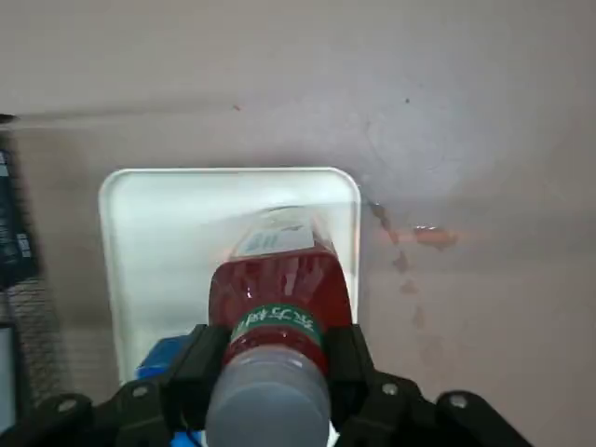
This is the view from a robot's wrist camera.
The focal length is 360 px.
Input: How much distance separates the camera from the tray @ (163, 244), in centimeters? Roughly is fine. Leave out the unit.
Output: 39
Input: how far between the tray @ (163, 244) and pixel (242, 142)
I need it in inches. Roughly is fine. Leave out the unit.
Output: 5
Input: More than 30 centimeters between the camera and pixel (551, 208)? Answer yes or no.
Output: Yes.
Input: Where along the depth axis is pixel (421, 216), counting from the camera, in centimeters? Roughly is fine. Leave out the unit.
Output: 38
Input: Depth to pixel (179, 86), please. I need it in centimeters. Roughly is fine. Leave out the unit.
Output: 36
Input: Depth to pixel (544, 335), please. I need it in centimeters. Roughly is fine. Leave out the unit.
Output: 40
